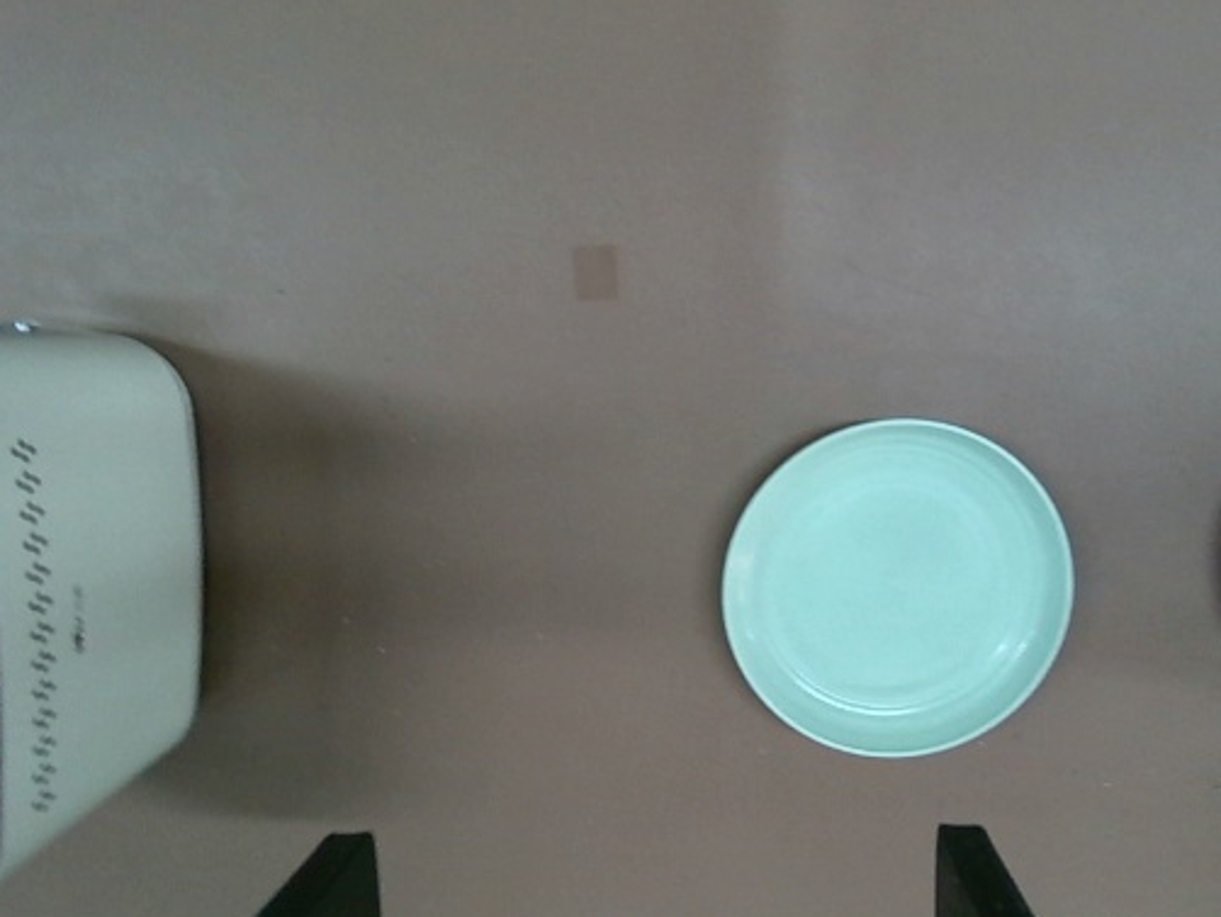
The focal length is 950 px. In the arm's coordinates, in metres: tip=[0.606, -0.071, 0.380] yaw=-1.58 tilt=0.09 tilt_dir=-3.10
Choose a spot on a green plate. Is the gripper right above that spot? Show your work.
Green plate: at (896, 587)
Spot straight below the gripper: (702, 481)
Error right in the picture ≈ 0.113 m
Error up in the picture ≈ -0.063 m
Picture right, in the arm's axes = (cos(yaw), sin(yaw)) = (cos(-1.58), sin(-1.58)) = (-0.009, -1.000)
Picture up, in the arm's axes = (-sin(yaw), cos(yaw)) = (1.000, -0.009)
Move = error right × picture right + error up × picture up = 0.113 × (-0.009, -1.000) + (-0.063) × (1.000, -0.009) = (-0.064, -0.112) m
Goal = tip + move = (0.606, -0.071) + (-0.064, -0.112) = (0.542, -0.183) m
Length of the move = √((-0.064)² + (-0.112)²) = 0.129 m
Lined up (within 0.02 m)? 0.129 ≥ 0.02, so no
